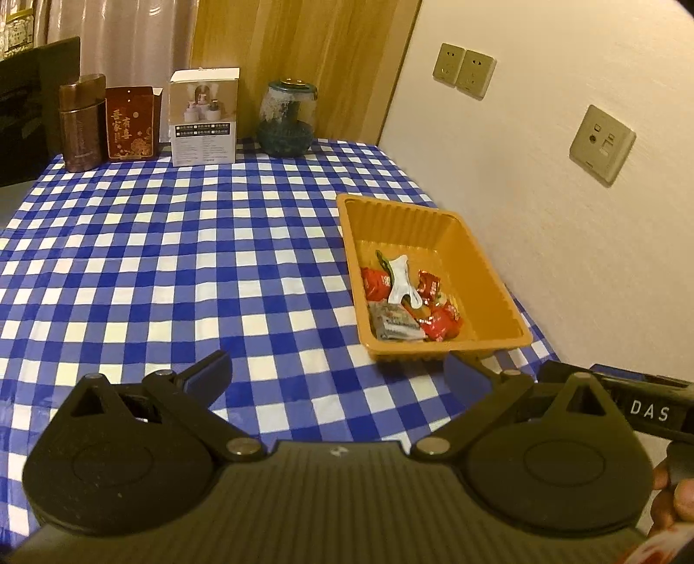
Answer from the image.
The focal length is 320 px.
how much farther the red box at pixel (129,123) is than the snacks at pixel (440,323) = 132 mm
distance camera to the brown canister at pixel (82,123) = 436 mm
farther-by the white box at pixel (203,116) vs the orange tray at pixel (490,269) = 111 mm
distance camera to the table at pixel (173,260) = 392 mm
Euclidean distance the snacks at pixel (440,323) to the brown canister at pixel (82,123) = 719 mm
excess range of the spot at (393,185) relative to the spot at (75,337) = 410 mm
